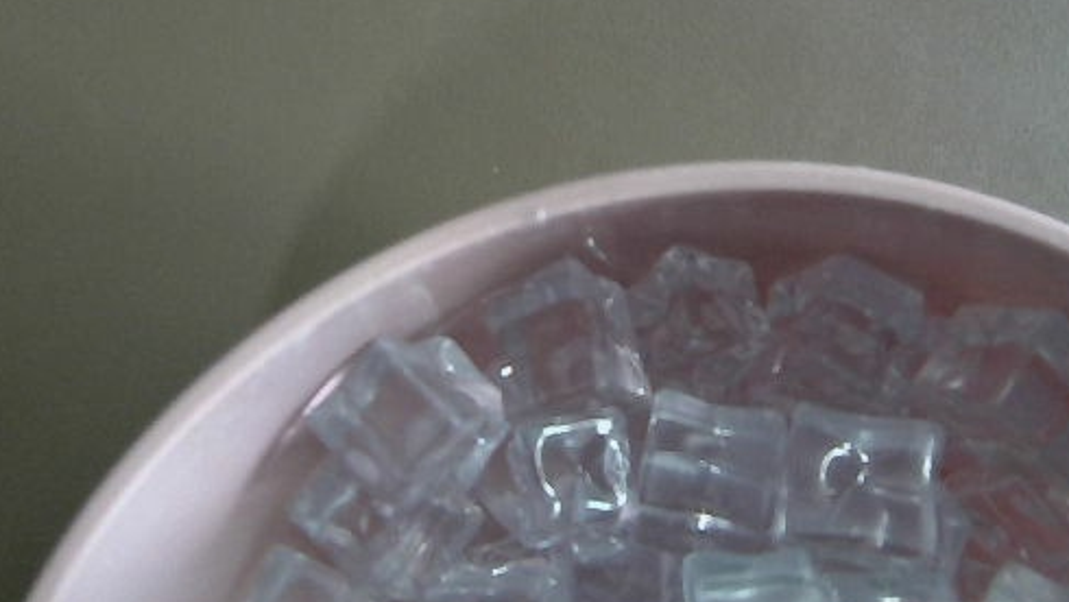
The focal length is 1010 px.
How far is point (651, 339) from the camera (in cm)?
18.0
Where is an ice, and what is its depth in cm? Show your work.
Position in the image: (712, 459)
Endpoints: (642, 465), (778, 485)
Span in the image = √((778 − 642)² + (485 − 465)²) = 137 px
True span ≈ 2.3 cm
Depth = focal length × true span / span in the image = 1010 × 2.3 / 137 = 17.0 cm
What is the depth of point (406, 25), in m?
0.220
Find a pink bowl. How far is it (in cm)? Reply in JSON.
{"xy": [149, 559], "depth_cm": 14.2}
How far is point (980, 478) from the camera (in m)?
0.172
